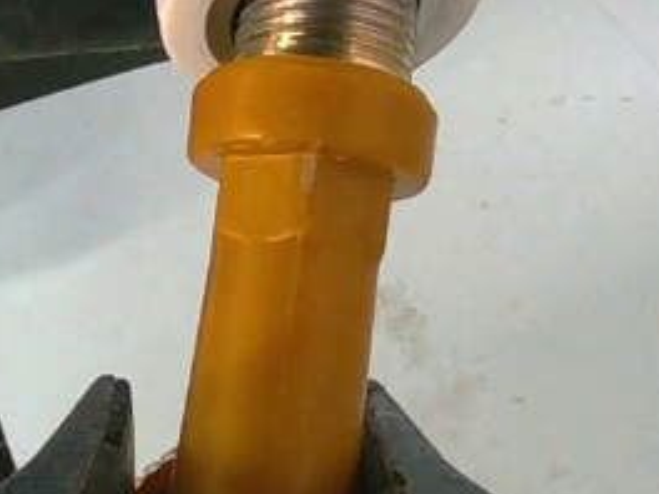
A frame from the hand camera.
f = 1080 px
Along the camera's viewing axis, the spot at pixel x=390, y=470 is 11cm out.
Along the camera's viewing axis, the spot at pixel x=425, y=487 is 10cm out.
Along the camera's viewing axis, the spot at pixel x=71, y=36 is 16cm out.
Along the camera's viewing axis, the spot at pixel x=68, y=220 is 46cm out.
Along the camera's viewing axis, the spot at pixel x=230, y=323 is 11cm out.
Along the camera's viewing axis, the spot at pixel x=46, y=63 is 16cm out.
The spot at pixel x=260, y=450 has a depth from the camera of 11cm.
